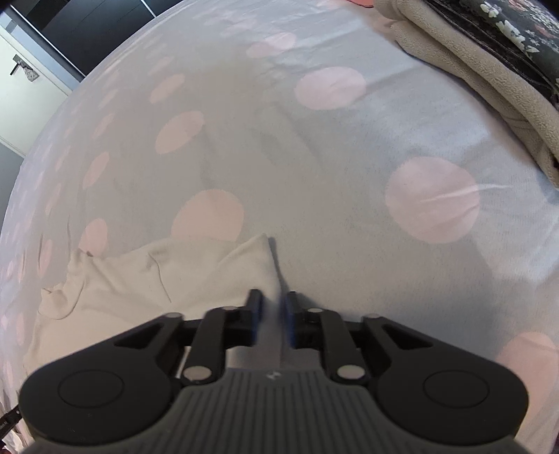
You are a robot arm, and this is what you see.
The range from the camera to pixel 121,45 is 80 centimetres.
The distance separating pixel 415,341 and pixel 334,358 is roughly 3 centimetres.
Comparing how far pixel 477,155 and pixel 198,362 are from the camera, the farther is pixel 477,155.
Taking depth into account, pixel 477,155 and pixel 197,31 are 59 centimetres apart.
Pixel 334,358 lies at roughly 6 centimetres from the camera.
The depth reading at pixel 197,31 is 44 centimetres.
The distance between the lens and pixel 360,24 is 26 centimetres.
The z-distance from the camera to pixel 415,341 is 7 centimetres.
